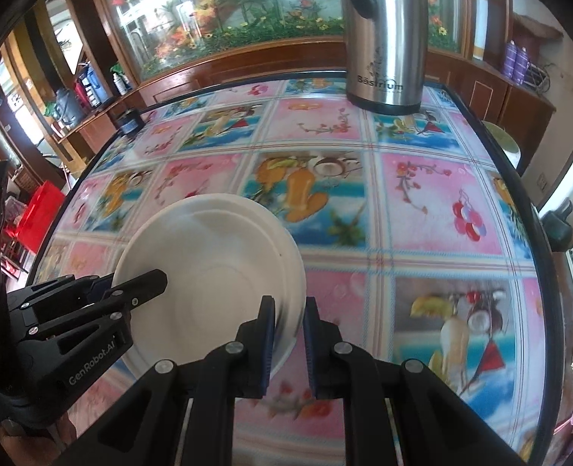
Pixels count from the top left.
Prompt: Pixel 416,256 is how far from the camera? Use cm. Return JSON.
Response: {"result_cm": 16.8}

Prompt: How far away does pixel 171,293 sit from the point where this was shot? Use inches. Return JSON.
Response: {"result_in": 6.1}

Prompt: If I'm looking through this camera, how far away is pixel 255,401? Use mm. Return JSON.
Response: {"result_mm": 130}

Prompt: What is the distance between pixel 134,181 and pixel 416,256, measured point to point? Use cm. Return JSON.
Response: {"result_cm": 38.3}

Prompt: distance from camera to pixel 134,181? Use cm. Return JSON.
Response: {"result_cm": 30.3}

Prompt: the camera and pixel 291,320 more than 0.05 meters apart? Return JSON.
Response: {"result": true}

